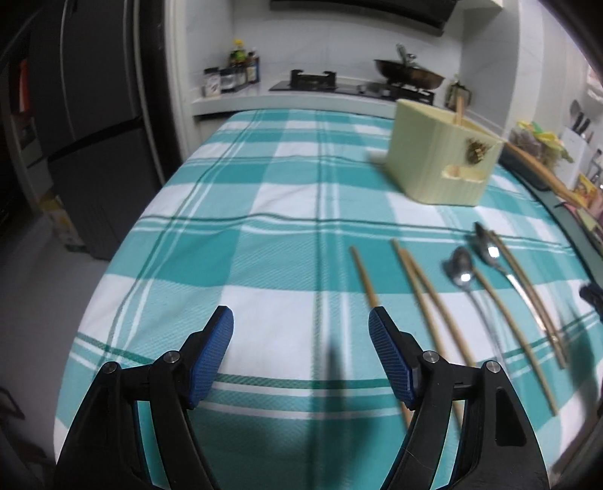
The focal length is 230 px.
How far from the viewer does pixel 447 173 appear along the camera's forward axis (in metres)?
0.261

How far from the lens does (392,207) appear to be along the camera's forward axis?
286mm

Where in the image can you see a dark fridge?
(87, 124)

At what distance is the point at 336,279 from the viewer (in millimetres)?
204

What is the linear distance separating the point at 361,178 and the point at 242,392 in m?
0.316

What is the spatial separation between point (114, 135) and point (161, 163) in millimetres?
253

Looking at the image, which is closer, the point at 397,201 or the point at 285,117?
the point at 397,201

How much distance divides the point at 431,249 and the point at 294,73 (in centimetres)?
86.5

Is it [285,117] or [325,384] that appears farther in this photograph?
[285,117]

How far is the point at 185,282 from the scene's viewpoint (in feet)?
0.636

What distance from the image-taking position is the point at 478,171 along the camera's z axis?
10.10 inches

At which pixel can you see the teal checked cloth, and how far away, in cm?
[263, 210], 26.9 cm

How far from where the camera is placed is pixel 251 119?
1.868 ft

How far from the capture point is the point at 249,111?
2.041 ft

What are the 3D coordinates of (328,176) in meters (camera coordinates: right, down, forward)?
(0.043, -0.109, 0.332)

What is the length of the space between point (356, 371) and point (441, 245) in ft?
0.596

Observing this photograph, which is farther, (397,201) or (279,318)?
(397,201)

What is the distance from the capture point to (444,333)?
16.3 cm

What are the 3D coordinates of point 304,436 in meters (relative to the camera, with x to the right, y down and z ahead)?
(0.003, 0.118, 0.113)

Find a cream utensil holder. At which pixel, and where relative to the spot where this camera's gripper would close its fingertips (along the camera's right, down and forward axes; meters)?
[441, 150], offset (0.180, -0.161, 0.106)
